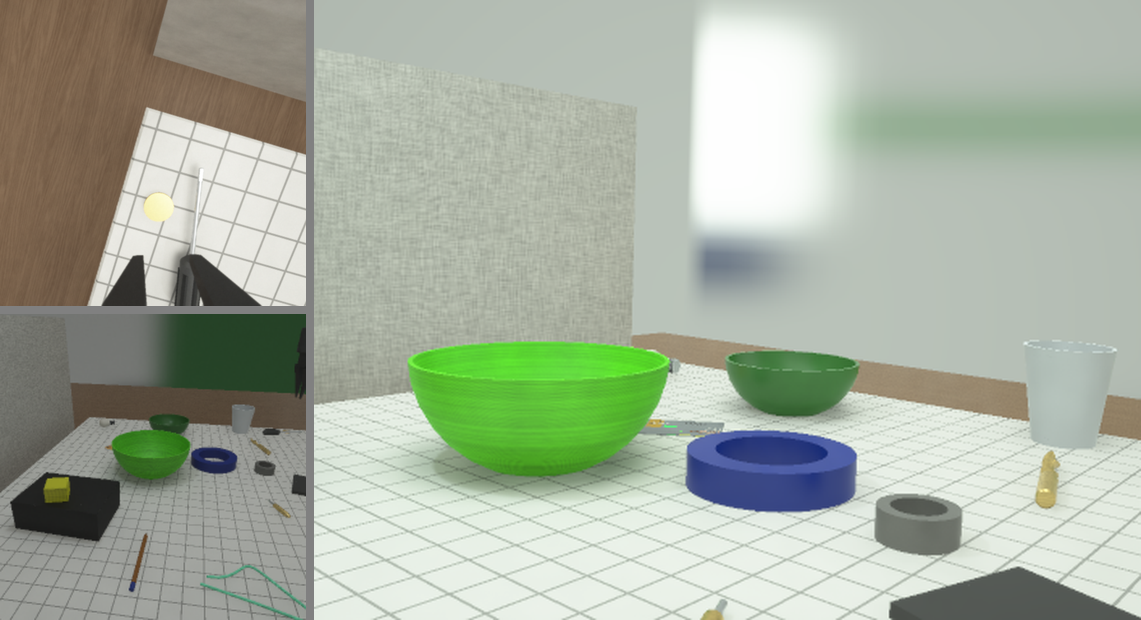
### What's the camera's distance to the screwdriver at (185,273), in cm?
Around 21.3 centimeters.

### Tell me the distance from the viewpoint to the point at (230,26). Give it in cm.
Around 46.0 centimeters.

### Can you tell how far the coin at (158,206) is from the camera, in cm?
Around 21.9 centimeters.

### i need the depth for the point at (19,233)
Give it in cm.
Around 89.6 centimeters.

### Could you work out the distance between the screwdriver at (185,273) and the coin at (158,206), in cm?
Around 5.6 centimeters.

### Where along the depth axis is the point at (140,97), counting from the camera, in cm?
Around 84.9 centimeters.

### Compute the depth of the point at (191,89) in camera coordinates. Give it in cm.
Around 85.5 centimeters.

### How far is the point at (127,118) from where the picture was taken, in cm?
Around 85.7 centimeters.

